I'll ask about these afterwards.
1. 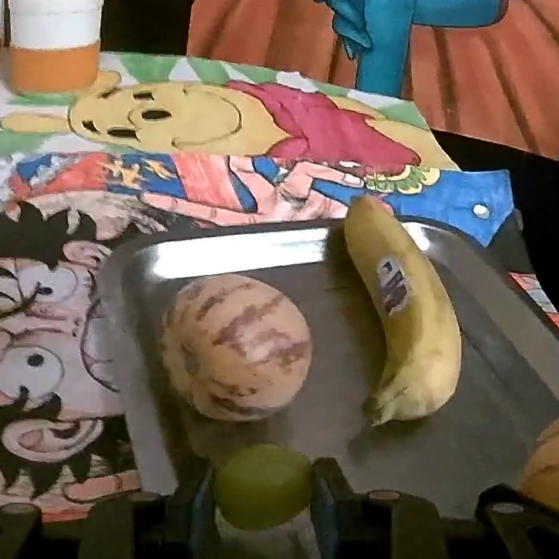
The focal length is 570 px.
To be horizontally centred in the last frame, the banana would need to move left.
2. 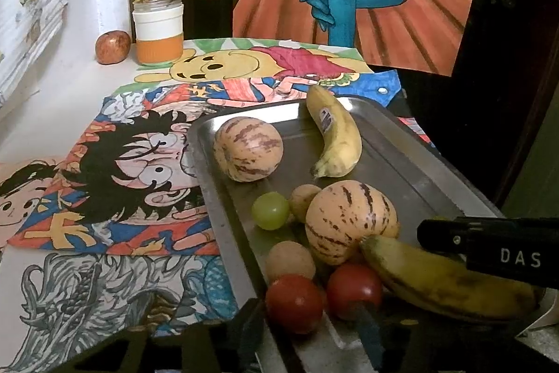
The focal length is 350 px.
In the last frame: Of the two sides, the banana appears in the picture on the right.
